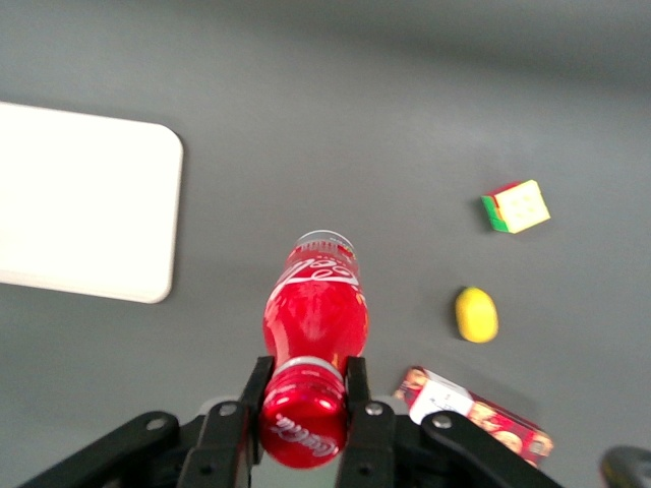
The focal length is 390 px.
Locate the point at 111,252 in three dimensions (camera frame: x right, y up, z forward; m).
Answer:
(-0.335, -0.013, 0.596)

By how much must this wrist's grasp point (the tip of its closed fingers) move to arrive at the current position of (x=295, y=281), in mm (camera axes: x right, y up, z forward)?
(-7, 36, 29)

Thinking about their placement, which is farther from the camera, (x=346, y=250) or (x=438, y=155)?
(x=438, y=155)

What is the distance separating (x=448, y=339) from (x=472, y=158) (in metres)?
0.28

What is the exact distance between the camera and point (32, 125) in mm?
574

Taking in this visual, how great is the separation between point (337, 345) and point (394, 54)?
0.52 meters

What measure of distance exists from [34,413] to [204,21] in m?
0.67

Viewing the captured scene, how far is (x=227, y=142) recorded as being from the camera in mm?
579

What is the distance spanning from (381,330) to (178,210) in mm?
362

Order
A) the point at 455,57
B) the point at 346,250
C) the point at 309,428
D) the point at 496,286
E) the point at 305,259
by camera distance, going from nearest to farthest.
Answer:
1. the point at 309,428
2. the point at 305,259
3. the point at 346,250
4. the point at 455,57
5. the point at 496,286

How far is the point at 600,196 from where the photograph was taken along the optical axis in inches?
23.12

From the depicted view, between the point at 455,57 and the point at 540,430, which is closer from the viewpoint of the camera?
the point at 455,57

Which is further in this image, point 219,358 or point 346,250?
point 219,358

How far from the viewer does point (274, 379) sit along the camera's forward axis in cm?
12.7

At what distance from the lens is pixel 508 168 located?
22.94 inches

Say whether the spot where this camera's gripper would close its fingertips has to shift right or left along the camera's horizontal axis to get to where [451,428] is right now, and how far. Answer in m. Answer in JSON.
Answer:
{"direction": "right", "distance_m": 0.040}

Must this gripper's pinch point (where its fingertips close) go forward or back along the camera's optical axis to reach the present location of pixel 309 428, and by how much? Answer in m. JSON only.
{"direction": "back", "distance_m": 0.038}

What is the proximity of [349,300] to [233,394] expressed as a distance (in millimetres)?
526

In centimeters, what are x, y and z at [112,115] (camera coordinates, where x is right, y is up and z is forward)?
(-32.2, 19.1, 57.4)

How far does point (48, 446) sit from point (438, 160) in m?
0.78

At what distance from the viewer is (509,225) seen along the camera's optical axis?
0.54 metres

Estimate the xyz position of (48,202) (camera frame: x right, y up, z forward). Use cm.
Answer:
(-42.7, 6.3, 58.8)

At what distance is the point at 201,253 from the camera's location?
0.60 metres

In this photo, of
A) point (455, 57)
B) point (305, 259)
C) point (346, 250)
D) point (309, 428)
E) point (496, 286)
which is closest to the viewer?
point (309, 428)

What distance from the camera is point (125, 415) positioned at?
0.63m

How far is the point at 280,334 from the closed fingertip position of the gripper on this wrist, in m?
0.02

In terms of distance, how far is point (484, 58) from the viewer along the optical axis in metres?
0.56
